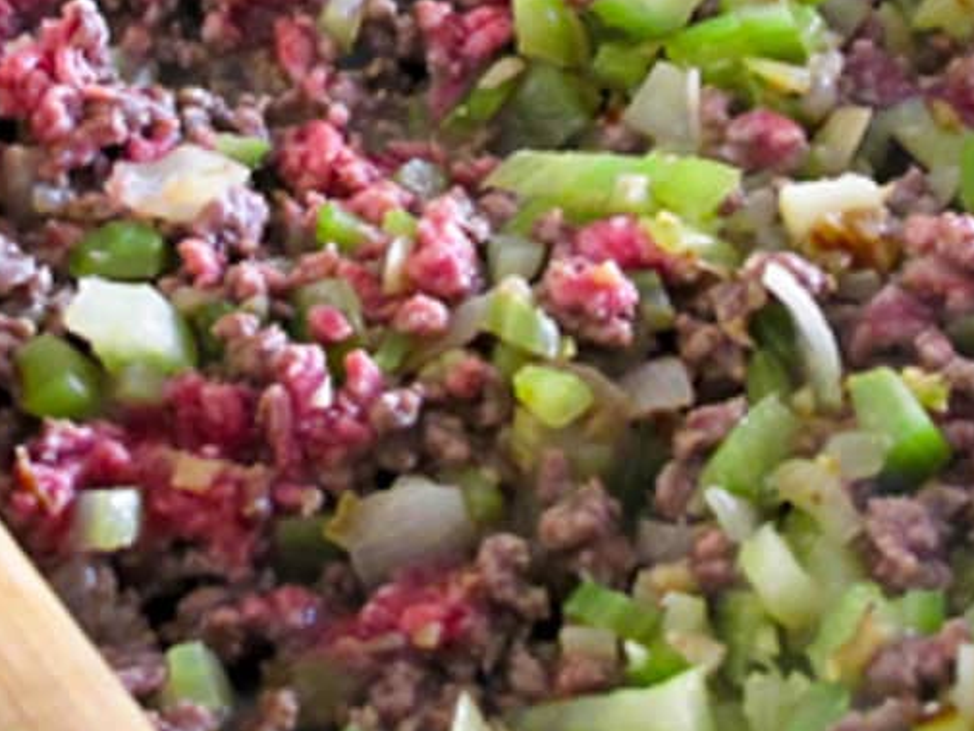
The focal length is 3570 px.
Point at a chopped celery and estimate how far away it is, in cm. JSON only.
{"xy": [618, 182], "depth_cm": 55.7}
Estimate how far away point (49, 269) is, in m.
0.557
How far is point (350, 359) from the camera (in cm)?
53.0
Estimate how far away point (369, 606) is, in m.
0.507
